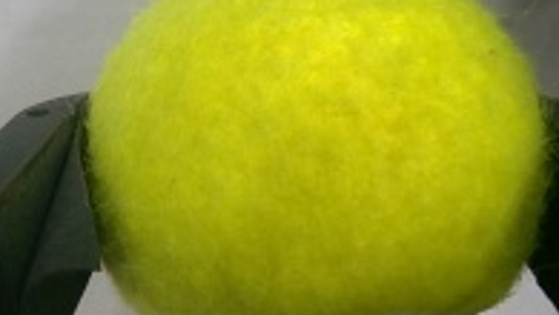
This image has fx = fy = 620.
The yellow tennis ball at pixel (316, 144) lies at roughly 7.5 centimeters from the camera.
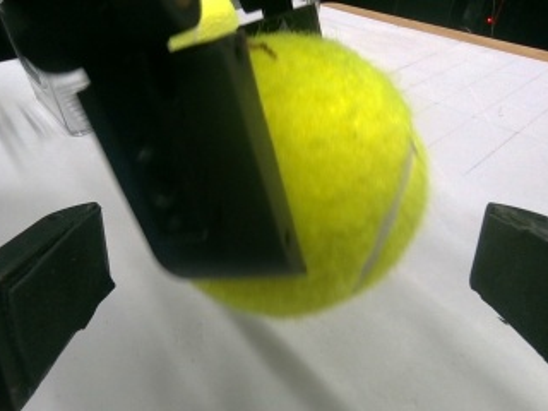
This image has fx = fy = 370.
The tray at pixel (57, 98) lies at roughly 24.4 centimeters from the camera.
